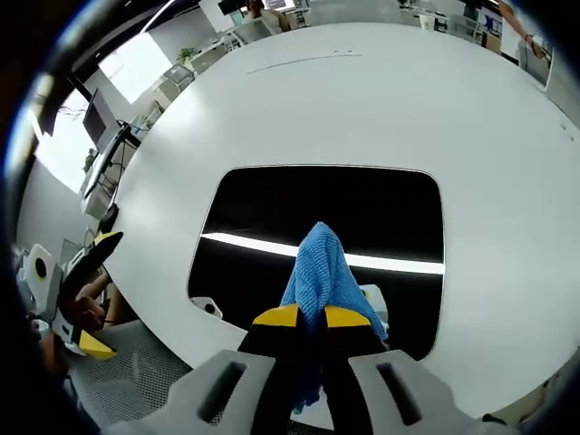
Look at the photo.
### The spot at pixel (262, 60) is how far from the spot at pixel (315, 323) (cm)? Format: JSON
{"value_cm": 64.9}

### What distance is the spot at pixel (456, 237) from the camera at (cm)? Format: JSON
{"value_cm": 11.6}

### What distance separates the spot at pixel (375, 90) from the camera (cm)? Format: JSON
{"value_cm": 21.4}

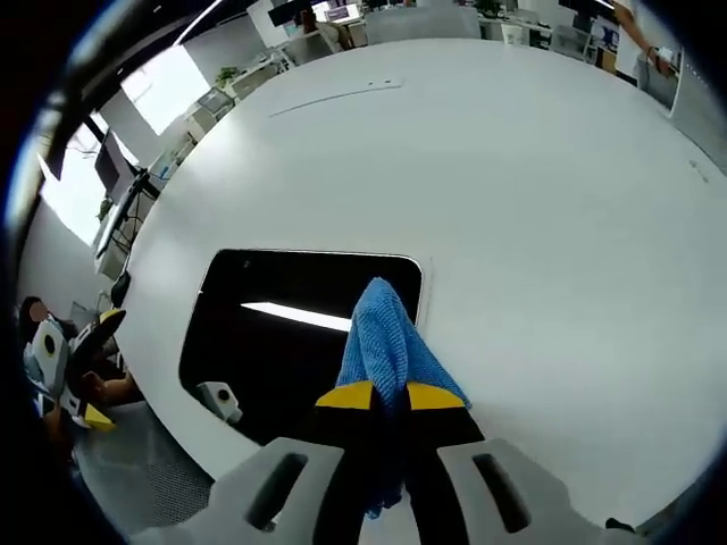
### The spot at pixel (520, 232) is how far from the spot at pixel (354, 93) (cm)? Format: JSON
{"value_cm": 38.7}

### What distance is the spot at pixel (350, 399) from the camera at (cm)? Format: JSON
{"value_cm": 8.5}

### What distance separates the spot at pixel (550, 233) from the camera (cm)? Format: JSON
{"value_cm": 14.6}

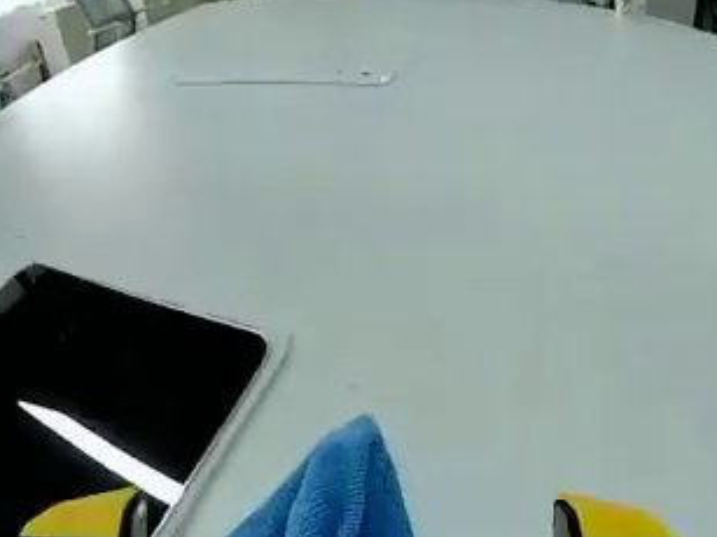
### The spot at pixel (634, 120) is how far from the spot at pixel (8, 82) (cm)? Format: JSON
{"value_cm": 485.4}

### What distance is the spot at pixel (486, 236) from the camera at (cm)? Format: JSON
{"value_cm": 28.8}

### What distance separates the spot at pixel (711, 468) from the camera (cm)? Format: JSON
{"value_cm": 15.8}

